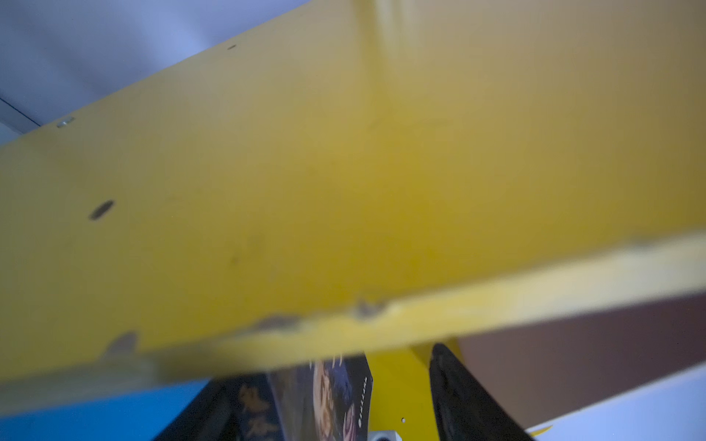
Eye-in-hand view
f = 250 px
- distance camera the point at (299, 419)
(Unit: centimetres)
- 9.8 cm
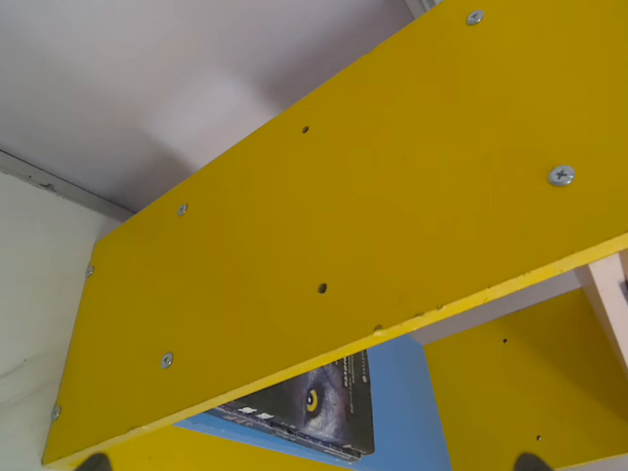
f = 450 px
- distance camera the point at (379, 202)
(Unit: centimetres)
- 26.5 cm
